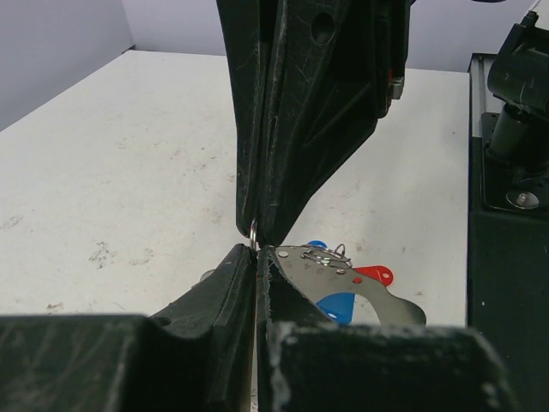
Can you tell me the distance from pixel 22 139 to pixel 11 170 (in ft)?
0.28

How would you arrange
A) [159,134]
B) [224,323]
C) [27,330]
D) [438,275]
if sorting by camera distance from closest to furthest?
[27,330], [224,323], [438,275], [159,134]

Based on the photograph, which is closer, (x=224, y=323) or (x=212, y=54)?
(x=224, y=323)

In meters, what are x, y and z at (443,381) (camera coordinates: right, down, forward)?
(0.014, 0.014, 0.030)

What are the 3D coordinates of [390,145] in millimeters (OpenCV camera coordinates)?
(152, -79, 488)

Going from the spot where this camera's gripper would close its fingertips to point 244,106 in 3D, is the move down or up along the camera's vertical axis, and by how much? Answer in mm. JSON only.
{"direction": "up", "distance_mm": 56}

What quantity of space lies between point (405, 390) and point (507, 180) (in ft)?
1.50

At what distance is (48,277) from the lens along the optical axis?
1.195ft

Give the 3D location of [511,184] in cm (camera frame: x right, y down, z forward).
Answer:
(25.8, -2.3, 40.6)

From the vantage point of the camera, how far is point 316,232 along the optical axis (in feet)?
1.26

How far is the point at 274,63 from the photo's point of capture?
13.2 cm

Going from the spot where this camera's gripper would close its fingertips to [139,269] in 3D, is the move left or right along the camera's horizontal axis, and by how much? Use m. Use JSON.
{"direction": "left", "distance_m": 0.127}

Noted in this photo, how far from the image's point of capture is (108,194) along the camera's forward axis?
0.46m

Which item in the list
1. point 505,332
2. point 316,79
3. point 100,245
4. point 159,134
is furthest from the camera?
point 159,134

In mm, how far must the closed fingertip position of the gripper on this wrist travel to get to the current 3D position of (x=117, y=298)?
247

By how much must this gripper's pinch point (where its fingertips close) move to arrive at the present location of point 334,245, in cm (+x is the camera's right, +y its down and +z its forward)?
(6.7, 2.1, 22.1)

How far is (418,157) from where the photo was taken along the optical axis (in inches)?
18.31

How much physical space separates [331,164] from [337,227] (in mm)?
233

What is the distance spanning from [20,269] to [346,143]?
37.5 centimetres

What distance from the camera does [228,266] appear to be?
0.374 feet

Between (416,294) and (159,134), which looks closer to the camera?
(416,294)

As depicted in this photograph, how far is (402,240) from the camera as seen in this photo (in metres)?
0.37

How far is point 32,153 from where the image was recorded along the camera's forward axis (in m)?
0.54

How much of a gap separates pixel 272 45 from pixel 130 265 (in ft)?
0.98

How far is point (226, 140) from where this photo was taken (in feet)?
1.73

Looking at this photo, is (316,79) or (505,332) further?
(505,332)

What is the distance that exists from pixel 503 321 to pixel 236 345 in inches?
11.79
